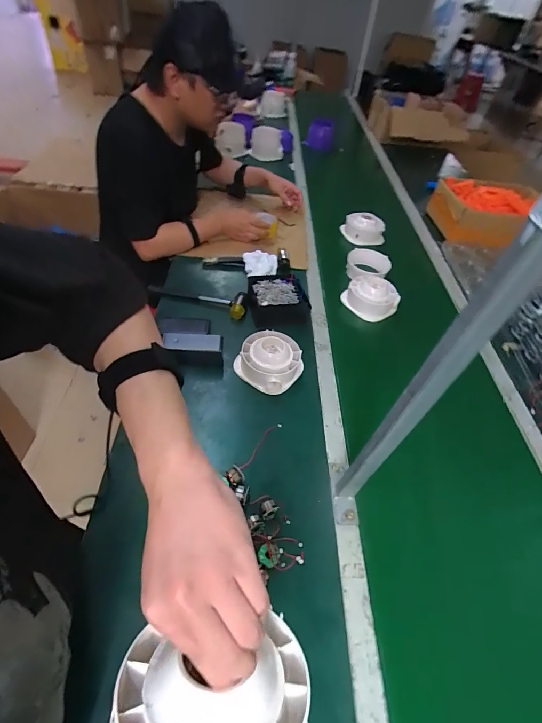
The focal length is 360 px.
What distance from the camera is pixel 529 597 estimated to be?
626mm

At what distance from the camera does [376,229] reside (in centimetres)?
120.0

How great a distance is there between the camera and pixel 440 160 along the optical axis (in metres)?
1.832

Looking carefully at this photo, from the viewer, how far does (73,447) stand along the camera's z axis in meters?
1.436

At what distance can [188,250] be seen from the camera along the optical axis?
104.9 cm

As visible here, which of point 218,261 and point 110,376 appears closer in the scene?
point 110,376

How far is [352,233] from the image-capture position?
1241mm

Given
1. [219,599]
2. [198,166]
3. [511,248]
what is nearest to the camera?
[219,599]

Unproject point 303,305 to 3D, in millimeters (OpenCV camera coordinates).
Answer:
(81, -137, 885)

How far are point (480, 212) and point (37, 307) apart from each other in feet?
4.393

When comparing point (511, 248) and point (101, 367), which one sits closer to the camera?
point (511, 248)

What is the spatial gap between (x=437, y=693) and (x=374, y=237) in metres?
1.147

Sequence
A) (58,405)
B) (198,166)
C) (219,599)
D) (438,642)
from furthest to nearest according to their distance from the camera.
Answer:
1. (58,405)
2. (198,166)
3. (438,642)
4. (219,599)

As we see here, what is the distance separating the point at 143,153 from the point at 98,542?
3.361ft

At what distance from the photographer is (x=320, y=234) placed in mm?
1466

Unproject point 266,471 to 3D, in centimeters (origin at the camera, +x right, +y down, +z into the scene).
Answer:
(-0.7, 19.9, 65.0)

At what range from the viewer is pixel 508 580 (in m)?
0.646

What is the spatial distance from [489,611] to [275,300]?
0.742 metres

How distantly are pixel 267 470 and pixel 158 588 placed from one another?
450mm

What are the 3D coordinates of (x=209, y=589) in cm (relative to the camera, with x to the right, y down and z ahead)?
(-3.7, 13.6, 21.5)

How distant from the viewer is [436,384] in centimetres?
38.5

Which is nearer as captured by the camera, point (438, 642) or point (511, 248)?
point (511, 248)

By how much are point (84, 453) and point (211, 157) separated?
1203 mm
